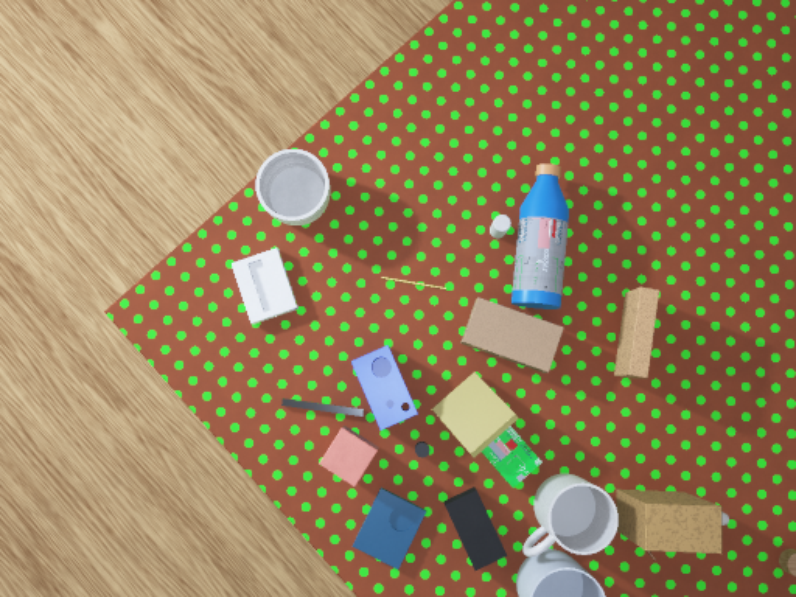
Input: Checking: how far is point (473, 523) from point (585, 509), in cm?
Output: 14.1
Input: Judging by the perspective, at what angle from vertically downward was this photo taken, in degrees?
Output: 6
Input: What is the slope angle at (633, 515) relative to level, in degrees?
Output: 90
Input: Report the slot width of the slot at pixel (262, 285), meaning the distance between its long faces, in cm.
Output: 1.8
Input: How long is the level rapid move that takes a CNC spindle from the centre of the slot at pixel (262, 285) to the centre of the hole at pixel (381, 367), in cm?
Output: 17.9
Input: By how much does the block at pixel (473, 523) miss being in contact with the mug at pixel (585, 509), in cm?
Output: 2.1
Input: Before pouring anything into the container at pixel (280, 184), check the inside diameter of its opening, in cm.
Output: 7.9
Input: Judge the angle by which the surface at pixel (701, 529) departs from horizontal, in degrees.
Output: 0
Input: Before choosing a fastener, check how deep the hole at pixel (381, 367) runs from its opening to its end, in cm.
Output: 2.3
